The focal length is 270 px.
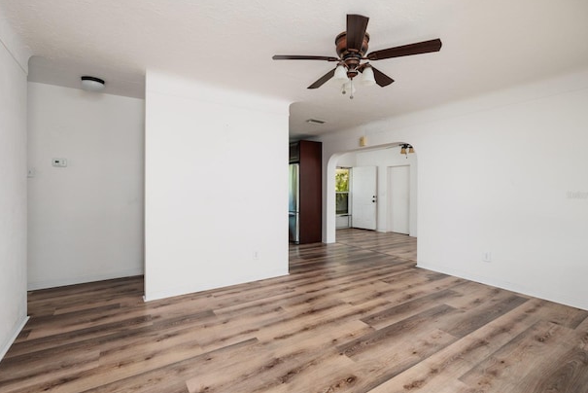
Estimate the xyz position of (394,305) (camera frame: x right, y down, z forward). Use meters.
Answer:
(1.13, 1.23, 3.05)

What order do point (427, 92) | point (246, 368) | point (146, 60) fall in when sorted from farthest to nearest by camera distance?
point (427, 92)
point (146, 60)
point (246, 368)

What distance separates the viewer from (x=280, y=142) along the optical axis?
4127 millimetres

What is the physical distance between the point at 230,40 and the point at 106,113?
262 cm

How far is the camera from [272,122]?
13.3 ft

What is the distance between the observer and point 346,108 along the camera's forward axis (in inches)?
173

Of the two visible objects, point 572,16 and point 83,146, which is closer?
point 572,16

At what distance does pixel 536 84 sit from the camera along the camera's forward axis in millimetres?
3314

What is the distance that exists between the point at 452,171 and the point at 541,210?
3.93 feet

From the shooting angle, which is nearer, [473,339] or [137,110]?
[473,339]

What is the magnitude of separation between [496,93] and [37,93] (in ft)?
19.9

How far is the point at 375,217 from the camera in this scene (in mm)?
8590

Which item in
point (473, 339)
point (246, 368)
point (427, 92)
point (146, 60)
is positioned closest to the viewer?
point (246, 368)

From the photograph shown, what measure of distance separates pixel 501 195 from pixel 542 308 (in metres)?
1.43

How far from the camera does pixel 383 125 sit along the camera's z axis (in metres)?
5.14

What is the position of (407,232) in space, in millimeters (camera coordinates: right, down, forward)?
(3363, 1075, 8007)

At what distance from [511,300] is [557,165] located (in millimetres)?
1677

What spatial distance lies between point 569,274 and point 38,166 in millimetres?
6628

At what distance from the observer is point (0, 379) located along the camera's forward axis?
1.83 meters

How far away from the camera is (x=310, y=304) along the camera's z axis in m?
3.08

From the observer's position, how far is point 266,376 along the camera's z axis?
1894mm

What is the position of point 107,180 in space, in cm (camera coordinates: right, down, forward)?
(-273, -24, 392)

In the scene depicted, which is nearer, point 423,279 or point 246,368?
point 246,368
